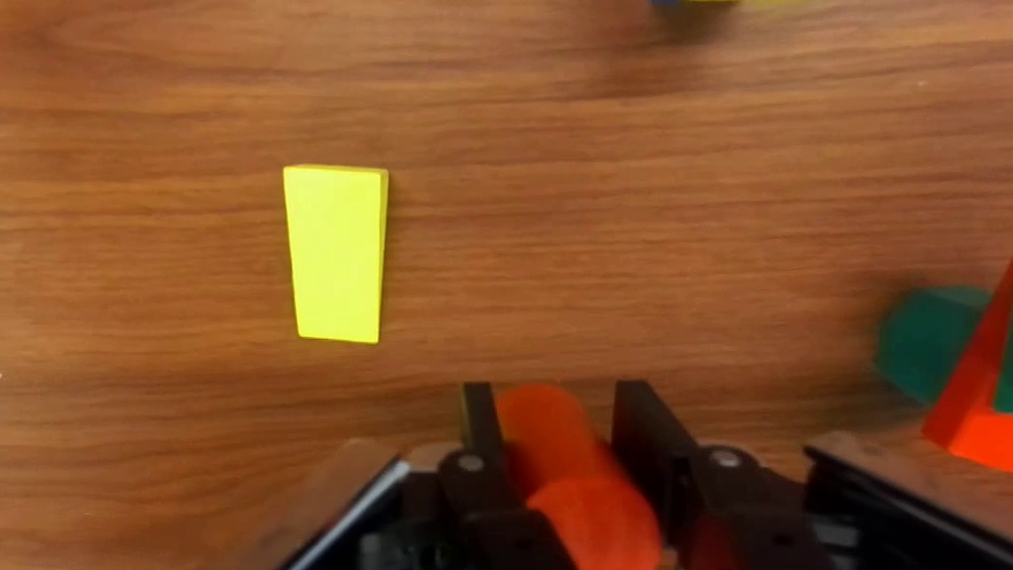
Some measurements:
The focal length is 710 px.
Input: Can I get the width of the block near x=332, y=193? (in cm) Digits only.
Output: 3.0
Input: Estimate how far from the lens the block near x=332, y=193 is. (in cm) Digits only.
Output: 22.3
